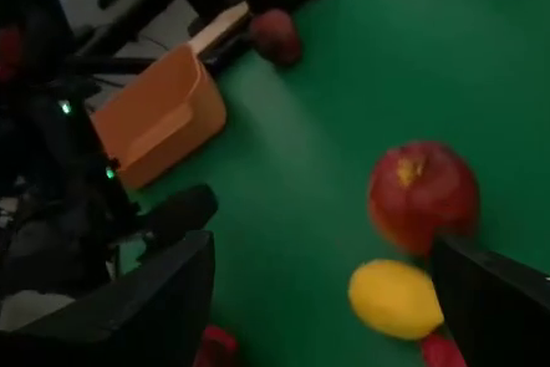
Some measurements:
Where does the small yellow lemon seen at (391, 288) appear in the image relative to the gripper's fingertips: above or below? below
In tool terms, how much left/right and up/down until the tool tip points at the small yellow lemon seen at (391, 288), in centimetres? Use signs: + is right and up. 5.7, -10.6
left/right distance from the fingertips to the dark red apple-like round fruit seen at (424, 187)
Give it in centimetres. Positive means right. 7.5
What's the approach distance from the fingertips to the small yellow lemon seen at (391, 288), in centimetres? 12.8
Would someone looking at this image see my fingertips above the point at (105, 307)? yes
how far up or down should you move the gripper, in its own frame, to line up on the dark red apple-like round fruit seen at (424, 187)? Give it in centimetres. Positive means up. -3.9
